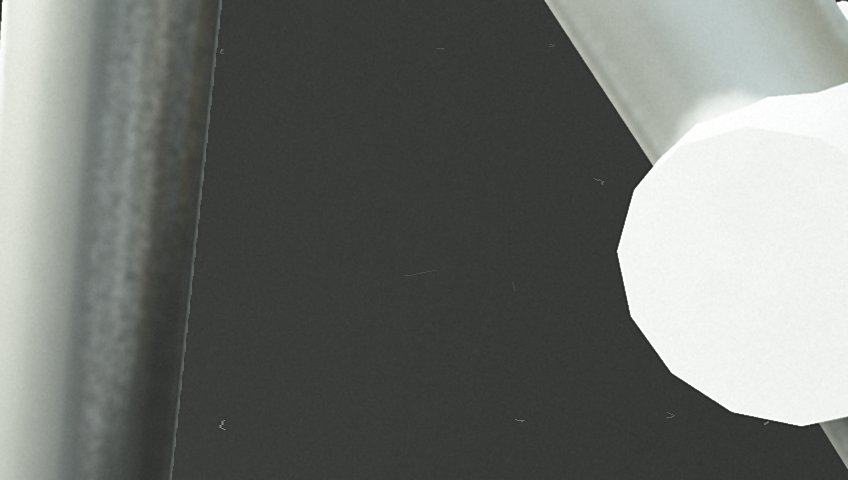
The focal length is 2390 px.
1. How far is the surface at (6, 322) from the surface at (615, 120)?
about 64.6 cm
2. What depth does the camera see the surface at (841, 355) at?
about 41.8 cm
3. Guess how far the surface at (385, 37) is from the lens.
about 122.5 cm
